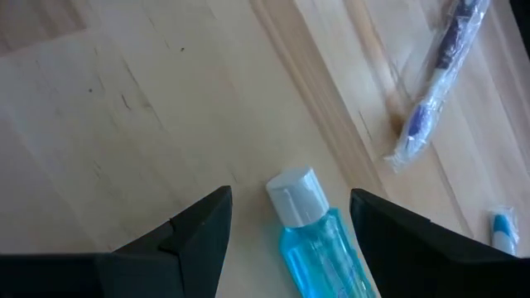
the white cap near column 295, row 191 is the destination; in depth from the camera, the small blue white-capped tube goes closer
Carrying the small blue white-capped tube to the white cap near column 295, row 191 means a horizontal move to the left in the frame.
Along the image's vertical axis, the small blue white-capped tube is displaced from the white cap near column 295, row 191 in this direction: down.
